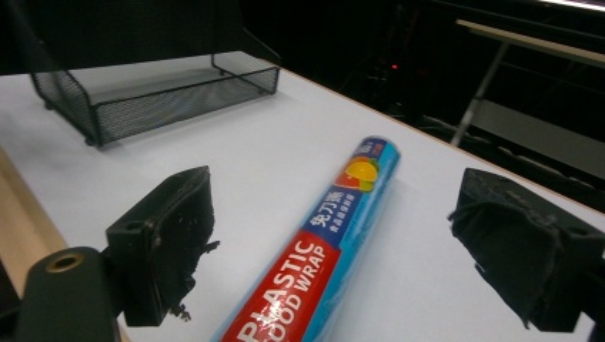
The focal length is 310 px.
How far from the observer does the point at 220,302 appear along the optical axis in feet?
0.770

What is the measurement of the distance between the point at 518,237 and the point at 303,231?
6.79 inches

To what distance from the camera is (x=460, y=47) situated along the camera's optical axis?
6.164 ft

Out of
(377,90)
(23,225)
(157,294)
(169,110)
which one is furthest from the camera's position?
(377,90)

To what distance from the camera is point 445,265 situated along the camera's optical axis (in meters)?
0.304

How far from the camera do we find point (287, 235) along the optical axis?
301 mm

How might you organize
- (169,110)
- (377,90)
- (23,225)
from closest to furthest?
1. (23,225)
2. (169,110)
3. (377,90)

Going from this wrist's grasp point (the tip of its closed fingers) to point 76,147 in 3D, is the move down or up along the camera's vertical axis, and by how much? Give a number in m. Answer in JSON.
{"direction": "up", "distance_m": 0.033}

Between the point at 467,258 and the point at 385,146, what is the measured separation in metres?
0.147

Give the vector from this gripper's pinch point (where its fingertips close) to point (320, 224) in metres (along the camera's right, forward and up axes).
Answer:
(0.005, 0.126, -0.035)

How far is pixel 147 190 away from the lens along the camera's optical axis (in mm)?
316

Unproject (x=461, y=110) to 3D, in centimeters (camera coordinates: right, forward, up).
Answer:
(106.9, 206.8, 40.4)

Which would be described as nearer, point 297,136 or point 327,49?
point 297,136

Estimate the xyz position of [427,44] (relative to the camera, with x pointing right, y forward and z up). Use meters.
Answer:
(0.772, 1.902, 0.776)

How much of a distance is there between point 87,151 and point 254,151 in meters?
0.192

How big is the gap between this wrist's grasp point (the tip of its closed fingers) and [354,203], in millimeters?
161

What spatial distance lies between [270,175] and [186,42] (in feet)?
1.307

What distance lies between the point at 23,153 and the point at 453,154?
1.879 ft

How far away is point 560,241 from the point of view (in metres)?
0.062

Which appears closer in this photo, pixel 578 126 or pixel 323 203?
pixel 323 203

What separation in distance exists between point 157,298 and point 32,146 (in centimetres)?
39.6

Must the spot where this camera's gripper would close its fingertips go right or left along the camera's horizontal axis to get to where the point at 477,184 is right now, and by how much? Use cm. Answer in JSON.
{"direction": "right", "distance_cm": 3.8}

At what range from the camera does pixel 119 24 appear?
0.523m

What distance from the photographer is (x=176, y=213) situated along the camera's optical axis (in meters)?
0.066

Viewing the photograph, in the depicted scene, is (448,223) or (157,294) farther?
(448,223)

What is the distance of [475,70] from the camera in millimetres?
1895

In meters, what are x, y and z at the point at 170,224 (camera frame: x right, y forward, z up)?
(-0.027, 0.064, -0.011)
